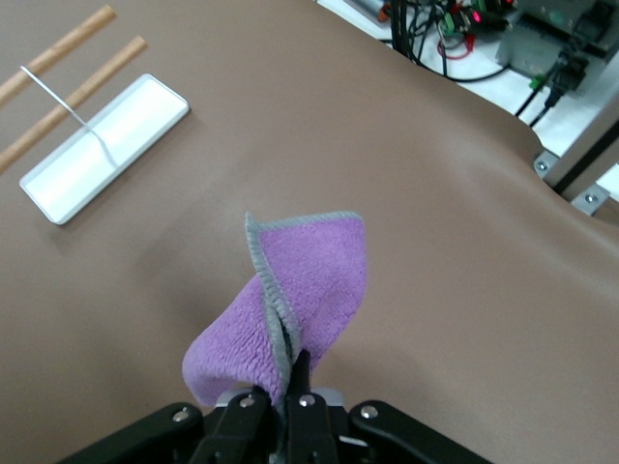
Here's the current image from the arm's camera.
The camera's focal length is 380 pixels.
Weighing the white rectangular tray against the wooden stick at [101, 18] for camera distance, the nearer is the wooden stick.
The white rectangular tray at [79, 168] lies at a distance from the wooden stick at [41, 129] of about 10.2 cm.
